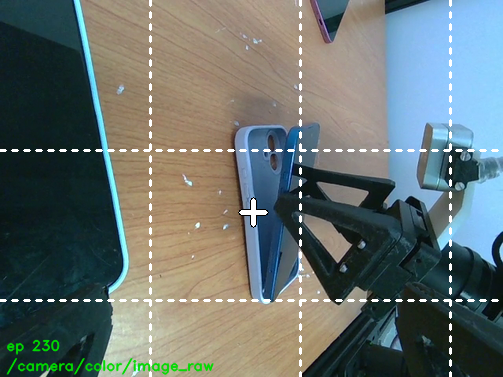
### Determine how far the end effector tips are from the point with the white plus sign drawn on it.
approx. 15.3 cm

